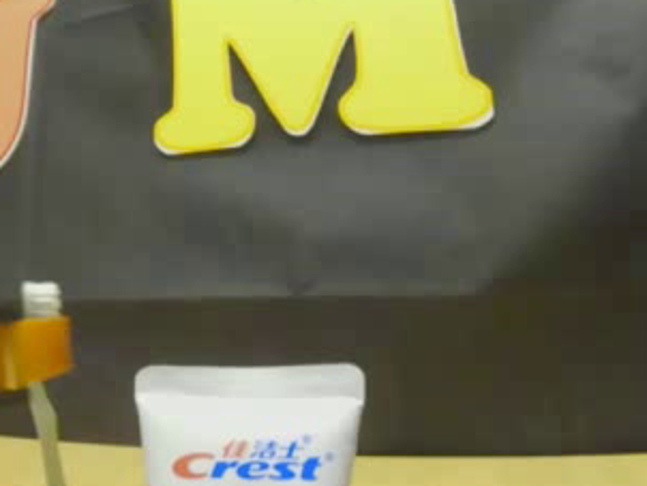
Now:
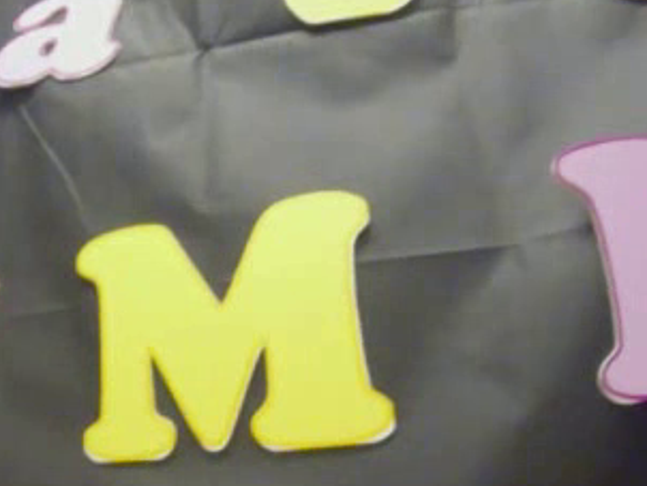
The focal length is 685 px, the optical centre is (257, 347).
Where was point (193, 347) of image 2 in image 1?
[275, 33]
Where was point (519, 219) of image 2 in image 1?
out of view
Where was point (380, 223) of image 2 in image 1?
out of view
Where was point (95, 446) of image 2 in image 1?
[166, 137]
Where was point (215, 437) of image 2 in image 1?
[299, 121]
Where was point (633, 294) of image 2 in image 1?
out of view
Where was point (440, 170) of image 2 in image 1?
out of view
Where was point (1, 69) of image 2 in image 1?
out of view
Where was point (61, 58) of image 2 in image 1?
out of view
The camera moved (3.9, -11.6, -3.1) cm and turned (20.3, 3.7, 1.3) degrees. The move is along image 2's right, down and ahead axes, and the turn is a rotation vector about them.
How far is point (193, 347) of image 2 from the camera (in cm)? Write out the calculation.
Match in image 1: (275, 33)
Lens distortion: too large to triangulate
Depth by eye ≈ 76.3 cm
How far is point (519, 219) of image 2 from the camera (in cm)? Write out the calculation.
Match in image 1: out of view, so can't triangulate
Depth by eye ≈ 65.6 cm
